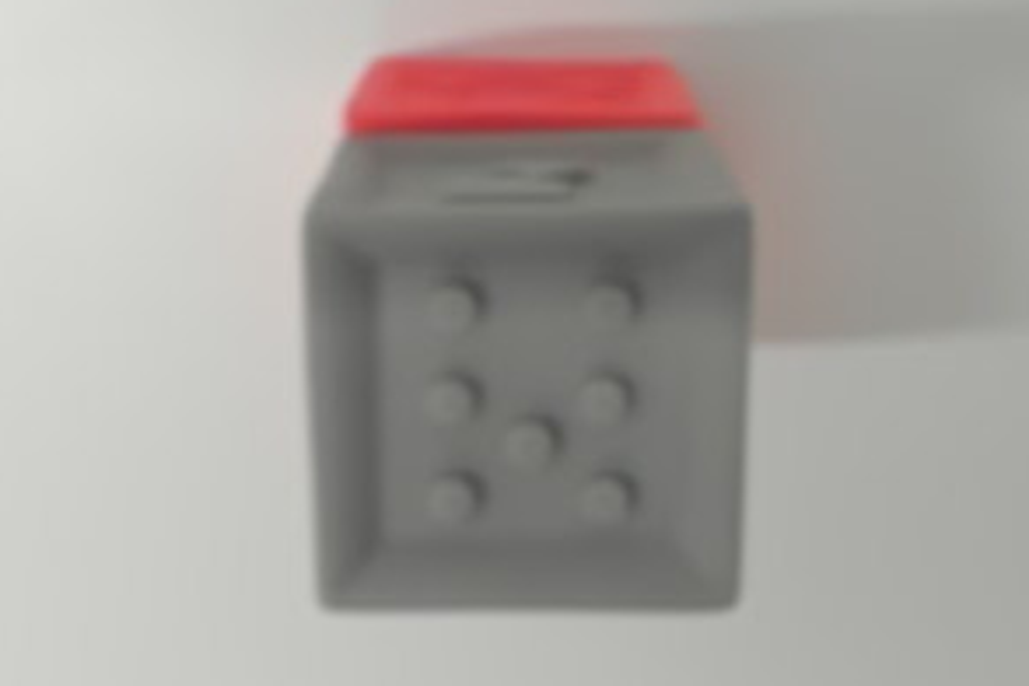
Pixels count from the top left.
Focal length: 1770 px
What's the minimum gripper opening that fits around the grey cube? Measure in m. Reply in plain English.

0.054 metres wide.

